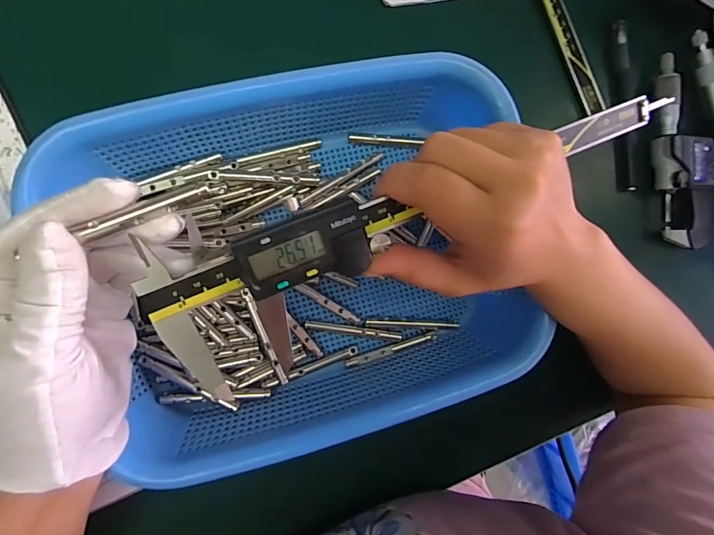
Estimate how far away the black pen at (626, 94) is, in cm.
35.2
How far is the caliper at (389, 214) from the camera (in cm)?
20.6
